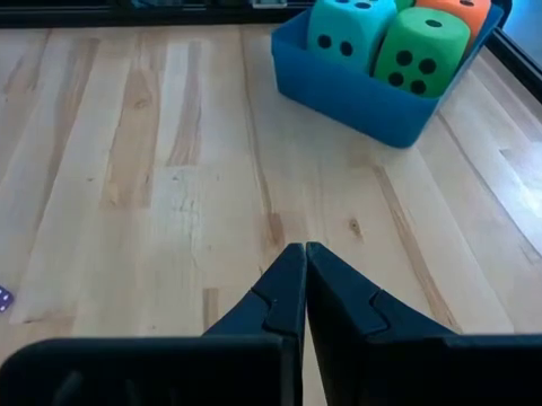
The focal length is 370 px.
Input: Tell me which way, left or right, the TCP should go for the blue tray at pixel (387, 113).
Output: Right
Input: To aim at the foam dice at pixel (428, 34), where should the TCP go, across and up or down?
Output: 0.14 metres to the right, 0.08 metres up
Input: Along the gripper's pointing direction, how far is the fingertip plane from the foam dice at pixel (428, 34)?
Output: 0.30 metres
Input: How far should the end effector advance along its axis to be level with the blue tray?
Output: 0.26 metres
